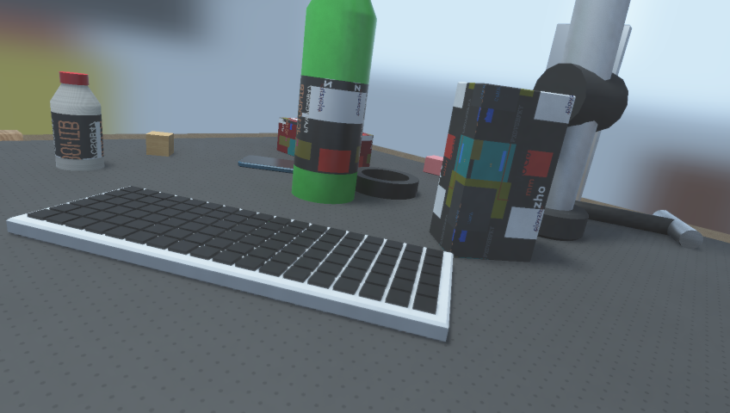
* **distance between the keyboard at (257, 255) and the surface at (398, 289) (centimetres):** 11.2
* **distance from the surface at (252, 203) to the bottle at (77, 125) (centimetres):** 24.6
* **farther object (the bottle at (77, 125) | the keyboard at (257, 255)):** bottle
* **the box at (498, 170) depth (centimetres):** 38.3
